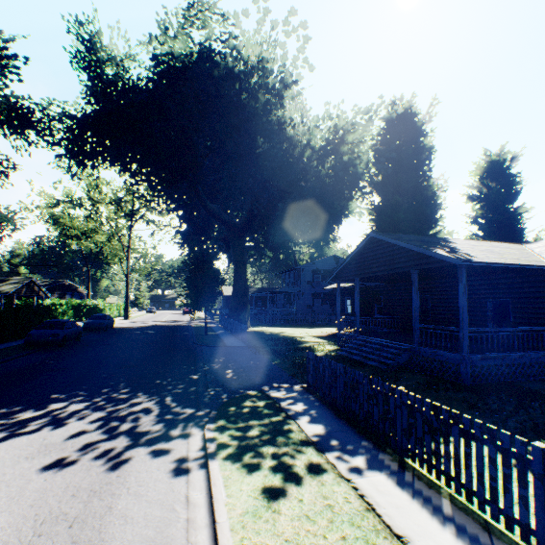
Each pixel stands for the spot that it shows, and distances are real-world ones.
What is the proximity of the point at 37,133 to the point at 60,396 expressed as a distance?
2304cm

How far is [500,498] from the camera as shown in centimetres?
454

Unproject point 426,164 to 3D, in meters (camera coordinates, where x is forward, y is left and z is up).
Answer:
(26.41, -13.21, 9.20)

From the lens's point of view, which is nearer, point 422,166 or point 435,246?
point 435,246

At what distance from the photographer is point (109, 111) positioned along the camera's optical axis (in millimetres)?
27870

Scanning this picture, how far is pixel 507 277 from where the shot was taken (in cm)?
1459

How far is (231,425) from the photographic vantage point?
7044 millimetres

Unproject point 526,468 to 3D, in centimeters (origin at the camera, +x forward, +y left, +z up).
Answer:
(362, -308, -238)

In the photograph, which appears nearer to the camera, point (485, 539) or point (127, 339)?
point (485, 539)

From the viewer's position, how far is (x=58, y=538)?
377cm

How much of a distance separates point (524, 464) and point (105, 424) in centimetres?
805

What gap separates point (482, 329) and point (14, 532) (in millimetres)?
13477

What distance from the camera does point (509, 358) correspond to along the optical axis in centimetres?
1159

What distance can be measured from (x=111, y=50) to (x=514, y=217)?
126 ft

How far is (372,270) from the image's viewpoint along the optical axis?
16912 mm

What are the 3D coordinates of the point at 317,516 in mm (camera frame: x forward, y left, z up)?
(4003, -605, -3259)

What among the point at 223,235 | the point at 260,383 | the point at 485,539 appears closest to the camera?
the point at 485,539

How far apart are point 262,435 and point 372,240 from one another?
1306 cm

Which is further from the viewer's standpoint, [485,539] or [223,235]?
[223,235]

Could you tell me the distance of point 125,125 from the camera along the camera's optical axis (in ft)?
90.9

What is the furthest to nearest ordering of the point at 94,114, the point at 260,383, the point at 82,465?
the point at 94,114, the point at 260,383, the point at 82,465

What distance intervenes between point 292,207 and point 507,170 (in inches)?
775

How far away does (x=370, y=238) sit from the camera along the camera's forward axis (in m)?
16.8
